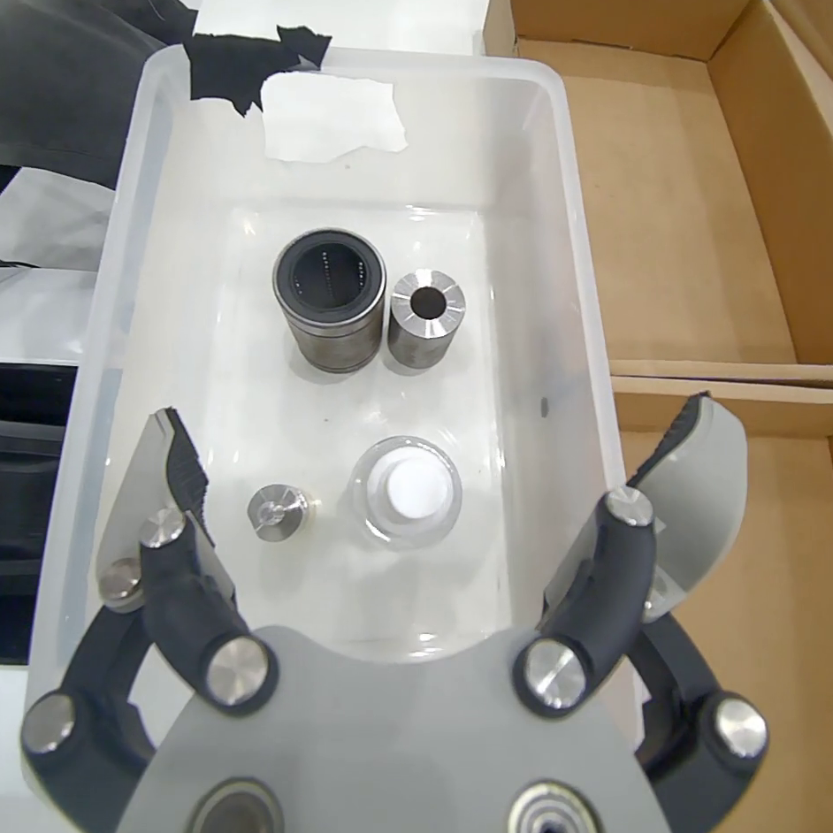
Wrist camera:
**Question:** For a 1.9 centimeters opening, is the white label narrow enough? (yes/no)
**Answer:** No

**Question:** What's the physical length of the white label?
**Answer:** 7.1 centimeters

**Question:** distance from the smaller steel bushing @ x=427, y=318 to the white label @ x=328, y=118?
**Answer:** 12.0 centimeters

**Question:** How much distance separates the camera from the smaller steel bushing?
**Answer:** 22.4 centimeters

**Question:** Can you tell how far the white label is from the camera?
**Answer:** 22.3 centimeters

